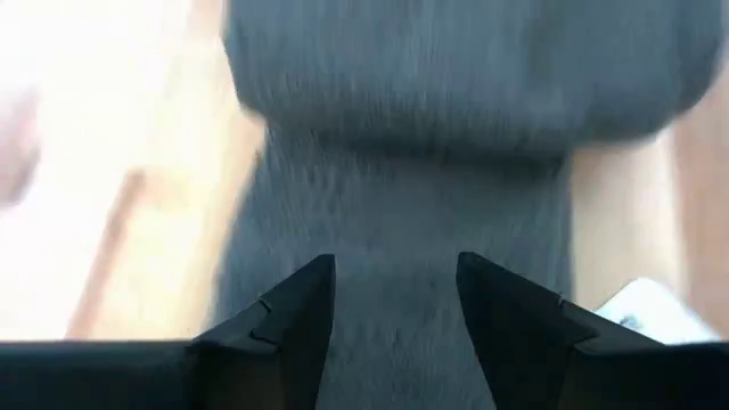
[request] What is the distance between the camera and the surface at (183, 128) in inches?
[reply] 6.6 in
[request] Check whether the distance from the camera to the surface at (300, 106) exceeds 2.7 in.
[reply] yes
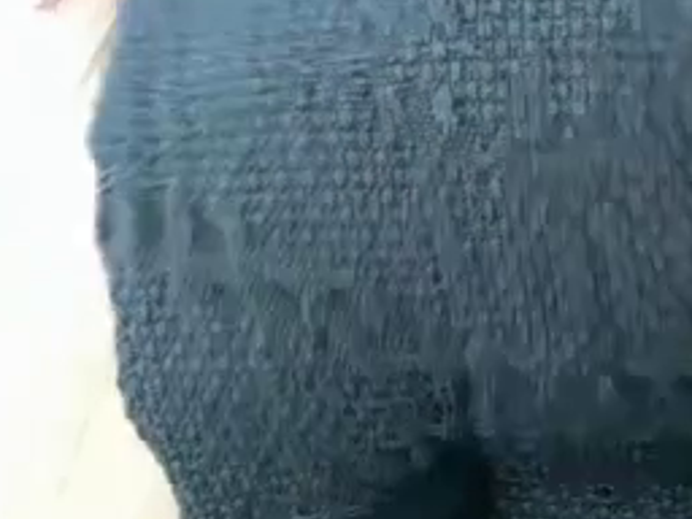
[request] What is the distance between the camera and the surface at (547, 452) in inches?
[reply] 4.2 in
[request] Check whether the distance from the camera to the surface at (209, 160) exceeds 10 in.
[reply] no
